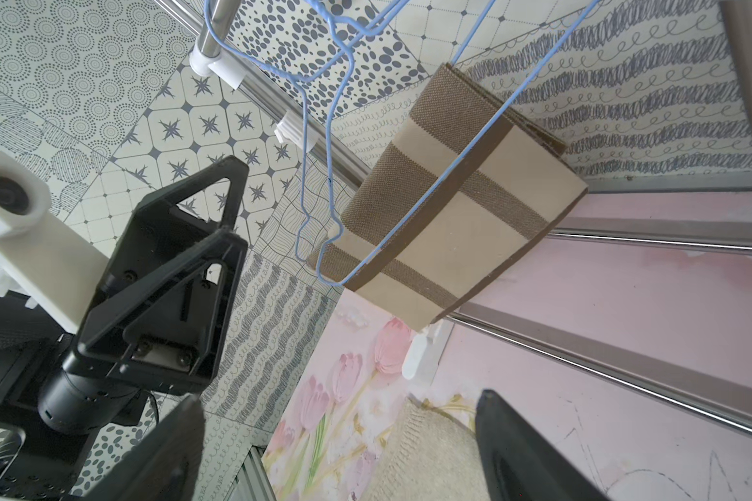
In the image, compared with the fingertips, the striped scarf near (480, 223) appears higher.
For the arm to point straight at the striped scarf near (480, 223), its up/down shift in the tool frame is 8.9cm down.
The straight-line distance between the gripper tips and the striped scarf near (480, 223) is 35.8cm.
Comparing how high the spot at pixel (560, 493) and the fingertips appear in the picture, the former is lower.
